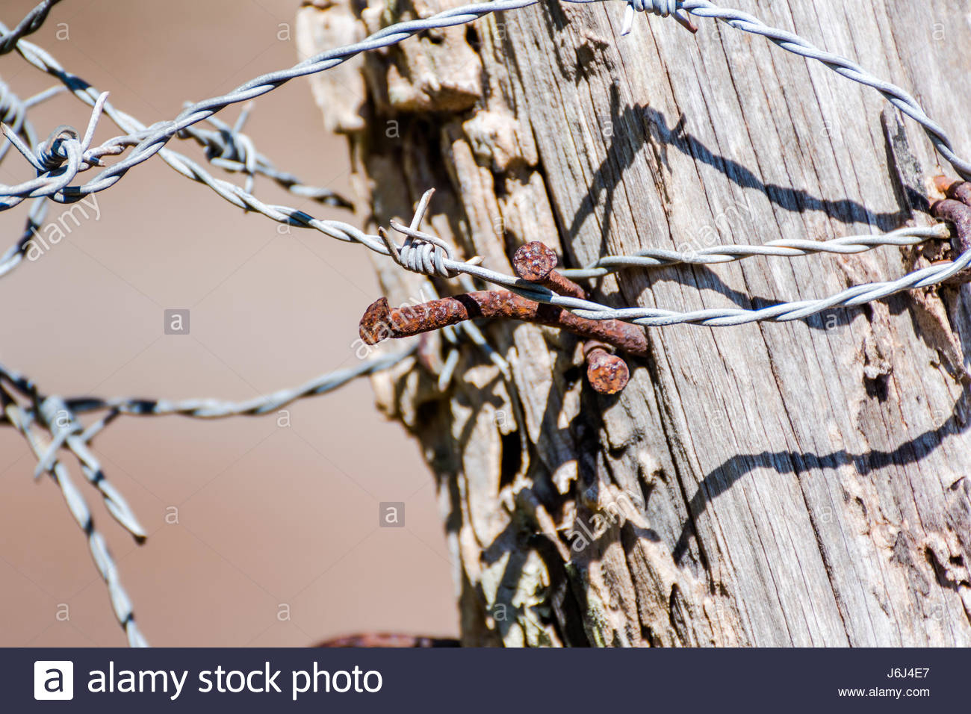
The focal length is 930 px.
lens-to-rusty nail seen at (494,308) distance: 23 centimetres
